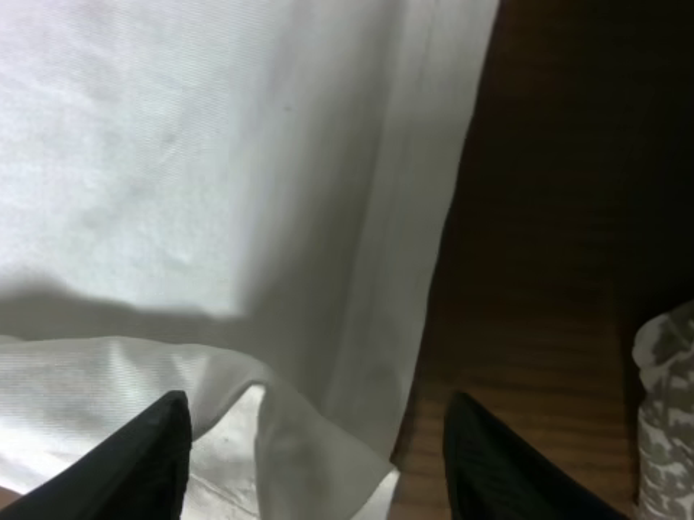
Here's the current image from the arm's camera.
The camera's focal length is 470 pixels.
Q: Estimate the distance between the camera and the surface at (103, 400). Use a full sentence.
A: The distance from the camera to the surface at (103, 400) is 11.0cm.
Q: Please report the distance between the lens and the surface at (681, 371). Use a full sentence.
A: The range from the camera to the surface at (681, 371) is 9.0cm.
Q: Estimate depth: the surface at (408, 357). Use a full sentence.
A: The surface at (408, 357) sits 12.0cm from the camera.
